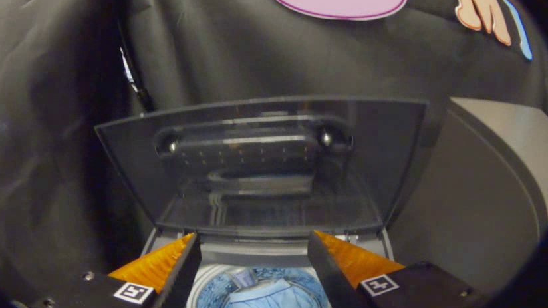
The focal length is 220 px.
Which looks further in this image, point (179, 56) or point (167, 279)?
point (179, 56)

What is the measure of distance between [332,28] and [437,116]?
0.279 m

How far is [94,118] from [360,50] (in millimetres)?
458

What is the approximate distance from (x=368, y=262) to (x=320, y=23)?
1.052ft

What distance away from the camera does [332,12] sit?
0.768 ft

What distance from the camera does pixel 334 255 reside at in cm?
11.1

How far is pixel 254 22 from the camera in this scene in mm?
254

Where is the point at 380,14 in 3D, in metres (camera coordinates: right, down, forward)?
(0.161, -0.228, 0.225)

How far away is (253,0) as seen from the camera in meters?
0.231

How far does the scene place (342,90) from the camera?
1.059ft

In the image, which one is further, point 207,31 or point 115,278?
point 207,31

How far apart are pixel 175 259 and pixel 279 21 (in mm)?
326

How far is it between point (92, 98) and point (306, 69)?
1.191 feet

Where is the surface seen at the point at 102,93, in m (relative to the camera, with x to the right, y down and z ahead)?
(-0.303, -0.124, 0.286)

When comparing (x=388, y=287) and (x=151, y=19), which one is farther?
(x=151, y=19)

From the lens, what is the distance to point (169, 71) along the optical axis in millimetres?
313

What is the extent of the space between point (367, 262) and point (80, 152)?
412 mm

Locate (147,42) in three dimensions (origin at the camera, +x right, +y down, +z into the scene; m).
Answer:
(-0.208, -0.216, 0.276)

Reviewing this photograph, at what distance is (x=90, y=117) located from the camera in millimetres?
272

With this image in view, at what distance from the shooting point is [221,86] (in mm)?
329

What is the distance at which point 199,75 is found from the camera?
31.7cm
